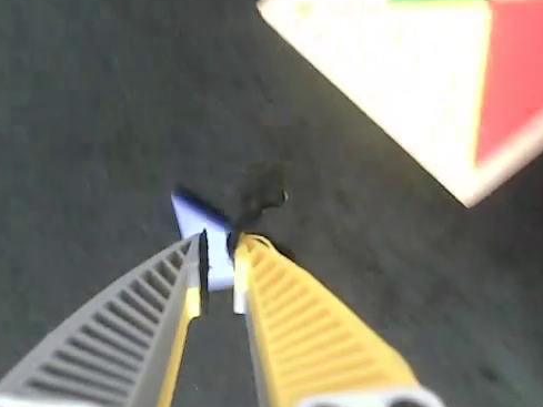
How far from pixel (x=93, y=398) is pixel (x=526, y=90)? I need it in millimeters. Roughly is fine. Tell me briefly.
Answer:
Looks like 195mm.
Does the camera see pixel (x=93, y=398) at a greater distance than pixel (x=385, y=138)? Answer yes or no.
Answer:
No.
Looking at this photo, what's the depth of pixel (x=171, y=166)? I need it in millimeters. Roughly is fine. Answer in a sentence.
Answer:
It's 227mm away.
depth from camera for pixel (x=524, y=108)
I need it in millimeters. Roughly is fine. Tell me briefly.
Answer:
Approximately 209mm.
